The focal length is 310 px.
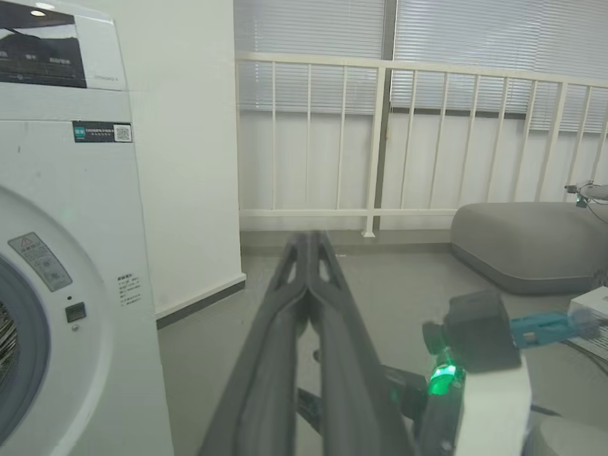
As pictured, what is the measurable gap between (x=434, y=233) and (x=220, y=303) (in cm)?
138.5

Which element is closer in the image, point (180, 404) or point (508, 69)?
point (180, 404)

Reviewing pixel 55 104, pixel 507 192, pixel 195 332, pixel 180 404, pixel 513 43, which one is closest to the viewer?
pixel 55 104

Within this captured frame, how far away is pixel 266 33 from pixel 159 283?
4.330 ft

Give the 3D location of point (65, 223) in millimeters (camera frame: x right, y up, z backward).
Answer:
(-286, 5, -383)

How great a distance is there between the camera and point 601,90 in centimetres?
162.1

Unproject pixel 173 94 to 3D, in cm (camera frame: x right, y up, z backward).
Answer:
(-41.7, 43.0, -100.4)

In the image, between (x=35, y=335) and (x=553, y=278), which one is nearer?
(x=35, y=335)

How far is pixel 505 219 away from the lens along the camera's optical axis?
51.93 inches

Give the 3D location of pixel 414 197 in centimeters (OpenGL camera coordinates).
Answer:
(69.7, 19.4, -192.5)

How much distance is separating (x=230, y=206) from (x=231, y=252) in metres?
0.195

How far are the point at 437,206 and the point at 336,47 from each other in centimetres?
111.4

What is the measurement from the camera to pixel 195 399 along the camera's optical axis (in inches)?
34.10

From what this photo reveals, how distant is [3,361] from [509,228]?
1.547m

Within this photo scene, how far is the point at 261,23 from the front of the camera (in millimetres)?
1559

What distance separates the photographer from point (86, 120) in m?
0.368

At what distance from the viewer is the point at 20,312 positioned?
0.377 metres

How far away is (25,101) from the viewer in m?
0.326

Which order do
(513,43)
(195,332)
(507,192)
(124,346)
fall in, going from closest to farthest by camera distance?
(124,346) → (195,332) → (513,43) → (507,192)

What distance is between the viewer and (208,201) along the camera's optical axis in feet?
3.913

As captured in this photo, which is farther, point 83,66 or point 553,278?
point 553,278

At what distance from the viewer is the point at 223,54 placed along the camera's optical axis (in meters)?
1.091

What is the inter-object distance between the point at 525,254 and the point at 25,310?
1.504 metres
